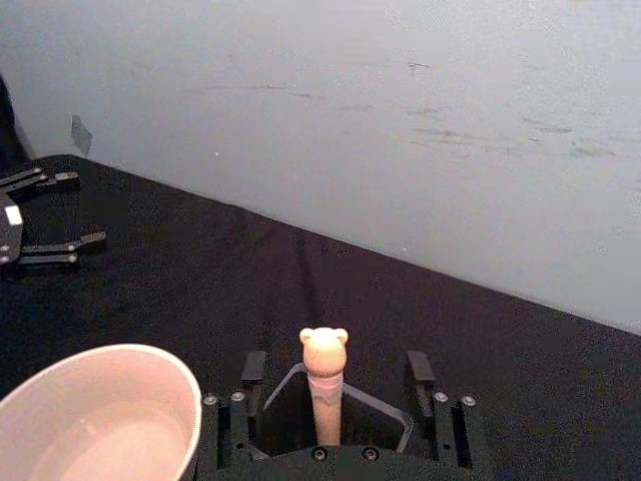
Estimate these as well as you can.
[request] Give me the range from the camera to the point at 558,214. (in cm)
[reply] About 36.8cm.
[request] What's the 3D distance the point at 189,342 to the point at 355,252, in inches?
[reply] Just about 8.6in.
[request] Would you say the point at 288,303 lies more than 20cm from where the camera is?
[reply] Yep
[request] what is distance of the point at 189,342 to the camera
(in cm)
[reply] Maybe 37.1cm.
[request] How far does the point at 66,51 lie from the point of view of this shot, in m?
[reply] It's roughly 0.612m from the lens.
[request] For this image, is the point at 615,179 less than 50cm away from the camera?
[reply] Yep
